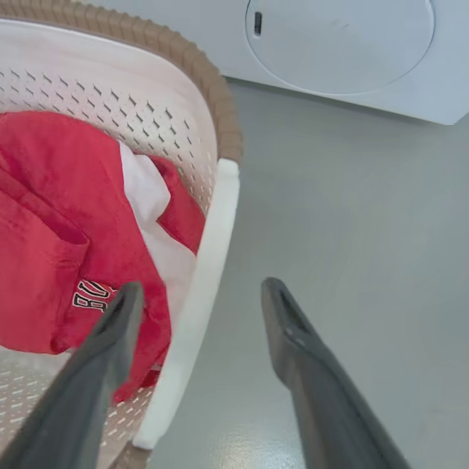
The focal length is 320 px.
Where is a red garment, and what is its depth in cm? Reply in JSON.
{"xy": [32, 251], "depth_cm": 19.1}
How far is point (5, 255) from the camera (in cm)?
19.4
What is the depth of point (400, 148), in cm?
25.5
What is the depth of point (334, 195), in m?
0.258
